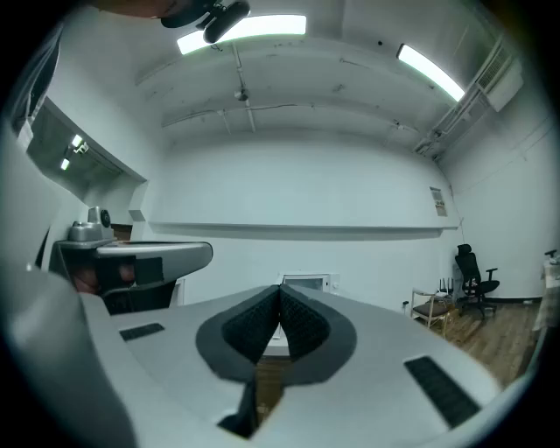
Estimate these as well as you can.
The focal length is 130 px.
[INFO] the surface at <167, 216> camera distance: 1.50 m.
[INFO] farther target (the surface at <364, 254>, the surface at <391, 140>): The surface at <391, 140>.
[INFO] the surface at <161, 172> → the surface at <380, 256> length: 3.53 m.
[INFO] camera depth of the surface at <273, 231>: 1.55 m.
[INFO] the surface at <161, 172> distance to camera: 1.71 m.
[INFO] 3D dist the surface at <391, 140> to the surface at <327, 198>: 1.80 m.
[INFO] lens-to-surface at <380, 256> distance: 1.40 m.
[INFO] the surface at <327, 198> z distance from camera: 1.48 m.
